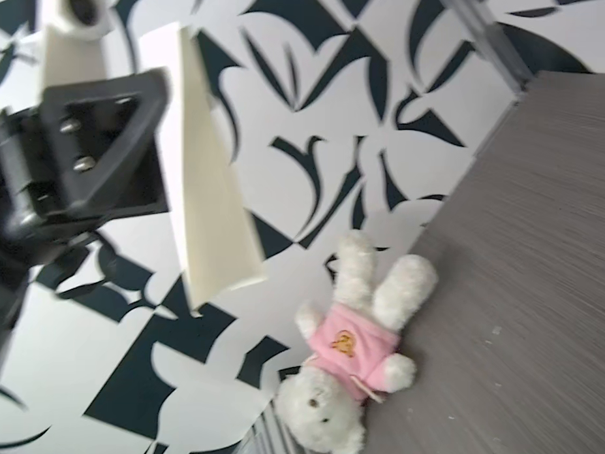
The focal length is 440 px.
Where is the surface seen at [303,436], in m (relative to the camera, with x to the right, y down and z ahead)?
(0.004, 0.285, 0.638)

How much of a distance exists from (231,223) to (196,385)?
0.642 meters

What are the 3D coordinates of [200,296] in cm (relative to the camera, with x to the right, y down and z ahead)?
(-5.4, 3.6, 24.5)

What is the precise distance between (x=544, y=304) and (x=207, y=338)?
55.1cm

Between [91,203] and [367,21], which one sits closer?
[91,203]

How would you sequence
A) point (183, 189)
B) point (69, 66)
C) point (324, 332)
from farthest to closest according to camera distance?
point (324, 332) → point (69, 66) → point (183, 189)

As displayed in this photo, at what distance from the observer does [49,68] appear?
27.7 centimetres

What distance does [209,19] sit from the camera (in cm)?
63.2

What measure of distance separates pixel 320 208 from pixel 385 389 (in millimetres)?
305

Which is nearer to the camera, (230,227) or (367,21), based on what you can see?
(230,227)

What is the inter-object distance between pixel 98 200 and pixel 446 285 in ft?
1.767

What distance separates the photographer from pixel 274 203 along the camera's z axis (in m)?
0.746

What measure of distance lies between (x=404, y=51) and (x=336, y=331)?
0.443 m

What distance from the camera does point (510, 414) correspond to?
1.581ft

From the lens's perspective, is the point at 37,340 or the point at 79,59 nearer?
the point at 79,59

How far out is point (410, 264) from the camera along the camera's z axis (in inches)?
24.81

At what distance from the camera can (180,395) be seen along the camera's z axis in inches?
32.02

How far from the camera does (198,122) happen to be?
24.1 cm

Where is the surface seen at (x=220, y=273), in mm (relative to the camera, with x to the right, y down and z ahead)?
(-45, 24, 251)

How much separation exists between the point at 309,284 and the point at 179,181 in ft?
1.946

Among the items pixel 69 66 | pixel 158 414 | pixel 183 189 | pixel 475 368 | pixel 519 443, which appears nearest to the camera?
pixel 183 189

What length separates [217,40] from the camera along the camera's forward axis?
0.643 meters

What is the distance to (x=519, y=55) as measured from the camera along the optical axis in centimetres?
73.5
